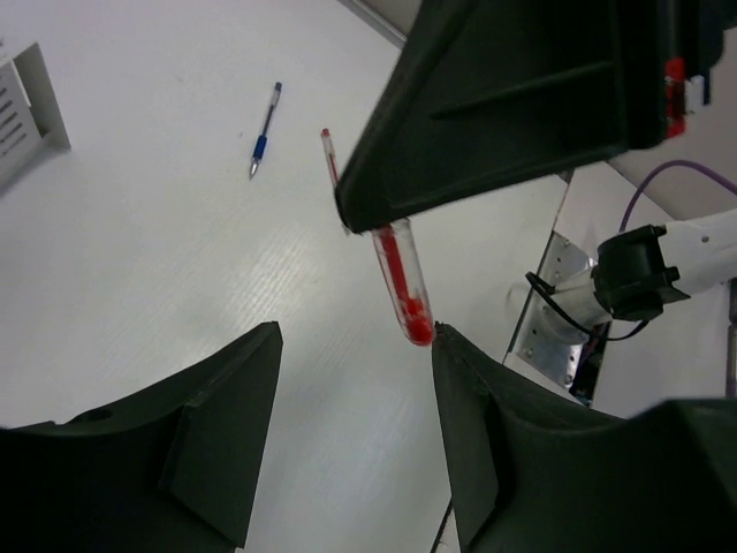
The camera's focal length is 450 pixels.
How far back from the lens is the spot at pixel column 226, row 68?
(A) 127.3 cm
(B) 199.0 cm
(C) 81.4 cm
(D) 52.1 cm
D

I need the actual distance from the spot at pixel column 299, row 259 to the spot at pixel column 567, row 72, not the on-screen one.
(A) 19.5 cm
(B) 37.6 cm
B

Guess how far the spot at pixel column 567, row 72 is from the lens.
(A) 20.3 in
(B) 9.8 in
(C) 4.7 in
C

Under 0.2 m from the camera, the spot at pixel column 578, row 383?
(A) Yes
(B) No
B

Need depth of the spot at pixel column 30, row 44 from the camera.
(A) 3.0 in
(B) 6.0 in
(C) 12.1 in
C

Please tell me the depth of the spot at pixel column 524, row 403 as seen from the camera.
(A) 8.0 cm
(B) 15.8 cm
A

